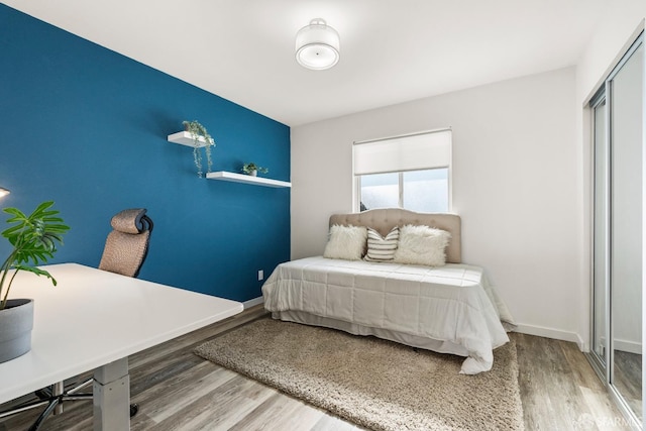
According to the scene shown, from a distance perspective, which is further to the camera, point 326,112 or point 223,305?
point 326,112

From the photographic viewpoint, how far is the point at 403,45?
7.60 ft

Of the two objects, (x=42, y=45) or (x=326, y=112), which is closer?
(x=42, y=45)

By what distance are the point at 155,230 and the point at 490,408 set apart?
2.83 m

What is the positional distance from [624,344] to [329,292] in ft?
6.42

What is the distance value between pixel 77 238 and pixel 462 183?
346cm

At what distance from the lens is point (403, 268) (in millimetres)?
2783

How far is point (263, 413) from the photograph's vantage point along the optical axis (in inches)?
66.0

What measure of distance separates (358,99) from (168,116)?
78.4 inches

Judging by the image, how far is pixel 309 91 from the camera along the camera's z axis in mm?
3166

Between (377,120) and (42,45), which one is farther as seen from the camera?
(377,120)

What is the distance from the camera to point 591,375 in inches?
79.0

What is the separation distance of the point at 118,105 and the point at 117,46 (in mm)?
441

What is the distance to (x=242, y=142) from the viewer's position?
357 centimetres

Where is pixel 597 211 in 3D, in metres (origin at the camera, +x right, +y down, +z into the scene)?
(2.05, -0.03, 2.22)

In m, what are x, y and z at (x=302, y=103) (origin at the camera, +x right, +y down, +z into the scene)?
(-0.24, -1.32, 3.50)

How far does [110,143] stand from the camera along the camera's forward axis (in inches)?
94.7

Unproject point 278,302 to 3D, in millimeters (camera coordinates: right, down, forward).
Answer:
(-456, 882, 3021)

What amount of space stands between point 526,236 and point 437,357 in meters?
1.46

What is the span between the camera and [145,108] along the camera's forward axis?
263 cm

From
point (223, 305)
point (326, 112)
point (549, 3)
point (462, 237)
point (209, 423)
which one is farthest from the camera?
point (326, 112)

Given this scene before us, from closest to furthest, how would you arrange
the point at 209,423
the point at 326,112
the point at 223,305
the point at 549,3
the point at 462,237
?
1. the point at 223,305
2. the point at 209,423
3. the point at 549,3
4. the point at 462,237
5. the point at 326,112

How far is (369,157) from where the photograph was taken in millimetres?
3742
